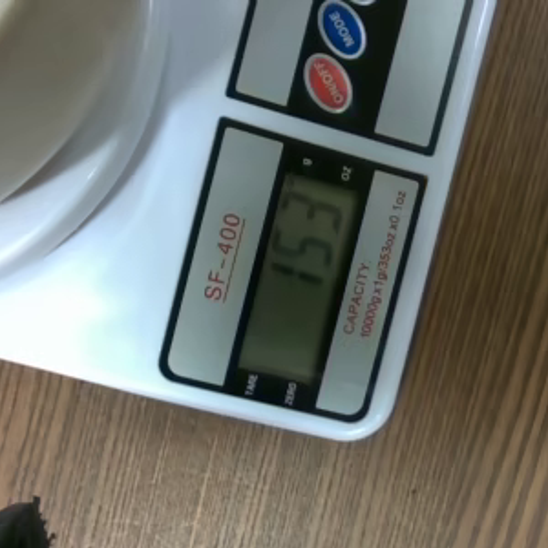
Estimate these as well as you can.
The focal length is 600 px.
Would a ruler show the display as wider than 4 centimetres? Nope
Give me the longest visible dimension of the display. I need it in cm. About 5.1 centimetres
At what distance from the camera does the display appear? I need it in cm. About 15.3 centimetres
